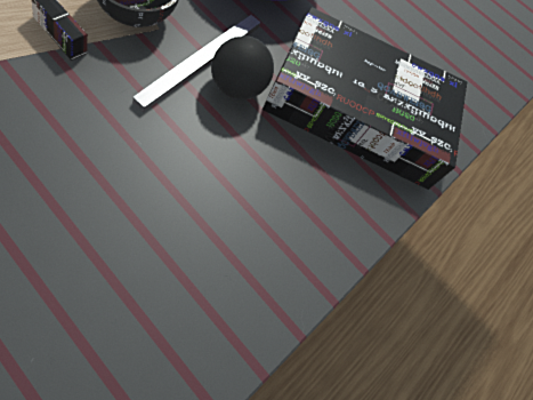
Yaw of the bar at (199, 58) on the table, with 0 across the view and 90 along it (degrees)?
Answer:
52
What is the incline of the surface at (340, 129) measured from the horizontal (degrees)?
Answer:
90
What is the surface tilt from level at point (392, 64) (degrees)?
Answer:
0
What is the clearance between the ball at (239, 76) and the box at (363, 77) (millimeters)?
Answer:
4
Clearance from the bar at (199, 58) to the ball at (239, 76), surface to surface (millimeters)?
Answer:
13
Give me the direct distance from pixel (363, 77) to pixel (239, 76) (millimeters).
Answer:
143
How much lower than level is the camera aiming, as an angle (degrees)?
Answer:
57
